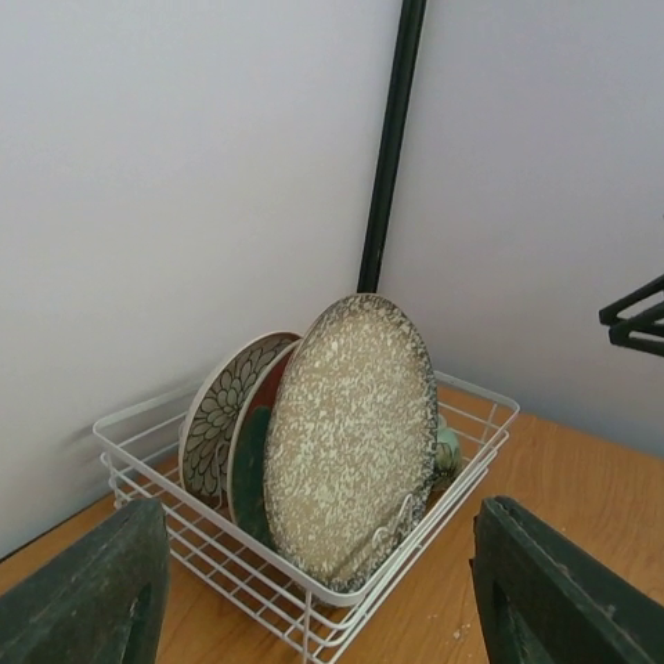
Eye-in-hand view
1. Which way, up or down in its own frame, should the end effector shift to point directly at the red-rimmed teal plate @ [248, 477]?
Down
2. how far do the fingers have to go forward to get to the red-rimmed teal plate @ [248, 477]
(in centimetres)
Roughly 27.7 centimetres
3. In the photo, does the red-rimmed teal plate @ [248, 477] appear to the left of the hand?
Yes
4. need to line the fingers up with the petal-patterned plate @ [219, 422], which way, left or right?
Left
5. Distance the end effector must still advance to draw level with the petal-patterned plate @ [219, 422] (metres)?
Roughly 0.360 metres
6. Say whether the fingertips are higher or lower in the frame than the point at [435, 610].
Higher
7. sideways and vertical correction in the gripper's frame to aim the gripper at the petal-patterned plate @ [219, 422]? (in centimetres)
Left by 9.3 centimetres and down by 22.1 centimetres
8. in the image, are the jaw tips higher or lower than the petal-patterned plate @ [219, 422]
Lower
